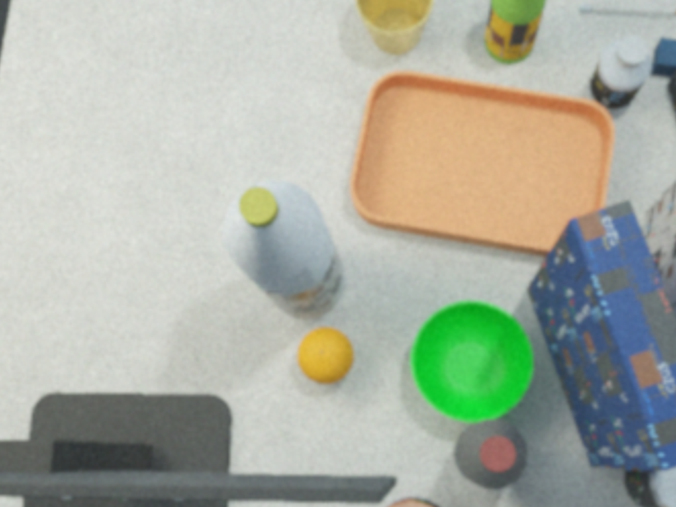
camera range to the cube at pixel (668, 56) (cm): 99.8
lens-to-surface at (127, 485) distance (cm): 52.4
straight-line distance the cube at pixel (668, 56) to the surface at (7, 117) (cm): 76.3
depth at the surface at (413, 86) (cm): 104.8
